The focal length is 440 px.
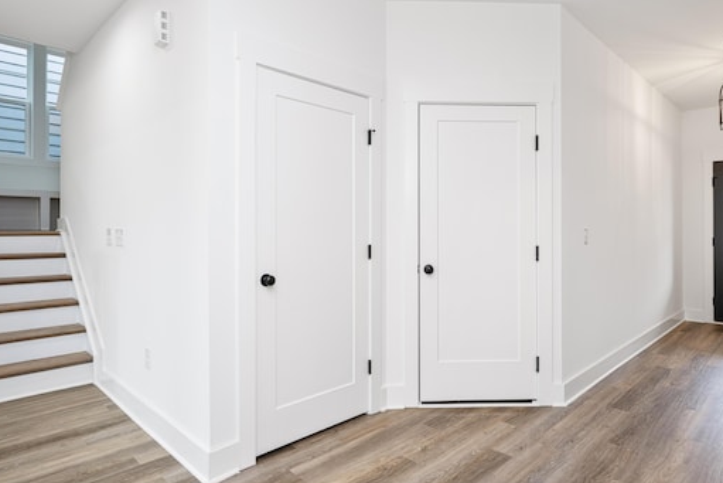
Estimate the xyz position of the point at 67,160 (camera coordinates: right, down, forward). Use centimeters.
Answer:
(-278, -77, 441)

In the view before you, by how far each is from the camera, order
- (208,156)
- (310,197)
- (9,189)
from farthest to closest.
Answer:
(9,189)
(310,197)
(208,156)

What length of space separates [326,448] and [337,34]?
241 cm

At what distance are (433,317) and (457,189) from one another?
900 mm

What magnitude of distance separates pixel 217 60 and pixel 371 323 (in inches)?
69.3

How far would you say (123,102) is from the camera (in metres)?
3.09

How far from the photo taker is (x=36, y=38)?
3812 millimetres

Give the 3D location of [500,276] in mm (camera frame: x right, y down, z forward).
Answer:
(970, 245, 3031)

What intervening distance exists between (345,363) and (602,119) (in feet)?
9.31

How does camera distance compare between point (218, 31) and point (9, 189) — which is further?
point (9, 189)

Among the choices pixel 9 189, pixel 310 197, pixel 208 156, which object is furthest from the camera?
pixel 9 189

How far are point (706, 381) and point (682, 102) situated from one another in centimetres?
351

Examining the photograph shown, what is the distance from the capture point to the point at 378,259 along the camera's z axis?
2.94 meters

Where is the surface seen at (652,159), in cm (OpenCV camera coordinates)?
(319, -90, 461)

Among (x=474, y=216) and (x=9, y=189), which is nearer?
(x=474, y=216)

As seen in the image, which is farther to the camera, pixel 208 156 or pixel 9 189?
pixel 9 189

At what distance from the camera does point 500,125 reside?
299 cm

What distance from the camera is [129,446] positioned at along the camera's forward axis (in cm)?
257

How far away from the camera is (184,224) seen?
239 centimetres

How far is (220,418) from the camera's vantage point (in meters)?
2.24

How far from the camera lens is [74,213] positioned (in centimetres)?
421

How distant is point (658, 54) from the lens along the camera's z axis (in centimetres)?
373

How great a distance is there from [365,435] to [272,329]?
0.86m
